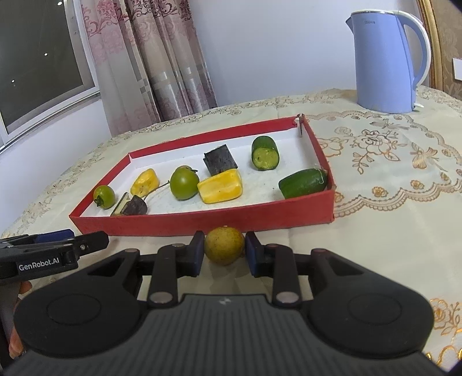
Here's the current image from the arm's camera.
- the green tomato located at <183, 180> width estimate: 0.03 m.
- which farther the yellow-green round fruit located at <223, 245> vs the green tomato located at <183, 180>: The green tomato.
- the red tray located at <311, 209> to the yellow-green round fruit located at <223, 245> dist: 0.08 m.
